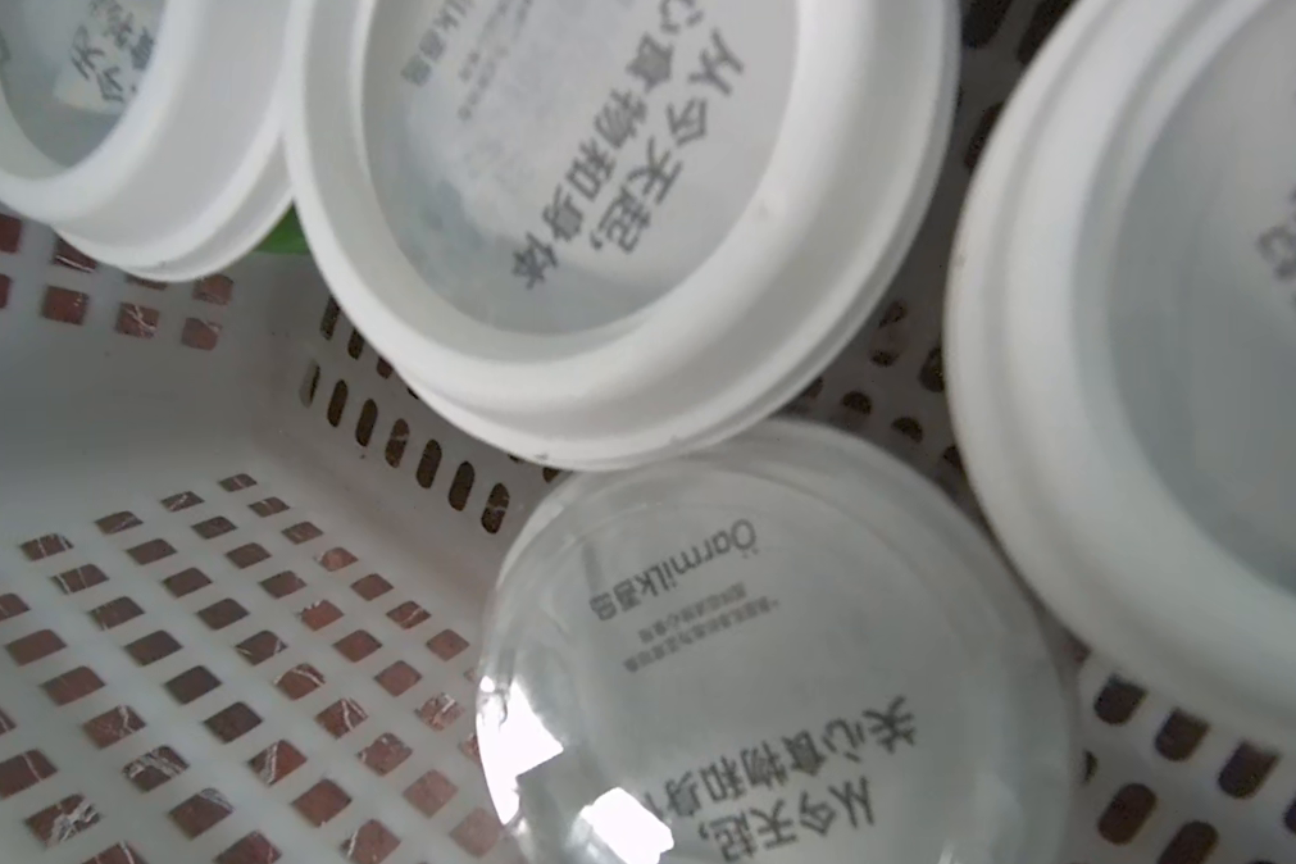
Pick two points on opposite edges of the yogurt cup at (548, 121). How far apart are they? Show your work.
Real size ≈ 6.8 cm
Opposite edges: (287, 121), (950, 121)
Apparent size = 950 − 287 = 663 px
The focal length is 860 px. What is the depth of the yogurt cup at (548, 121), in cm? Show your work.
Distance from the camera = focal length × real size / apparent size = 860 × 6.8 / 663 = 8.8 cm
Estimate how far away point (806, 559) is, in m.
0.098
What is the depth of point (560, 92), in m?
0.095
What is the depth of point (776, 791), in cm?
10.4
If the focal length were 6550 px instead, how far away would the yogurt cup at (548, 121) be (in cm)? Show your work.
Distance from the camera = focal length × real size / apparent size = 6550 × 6.8 / 663 = 67.2 cm
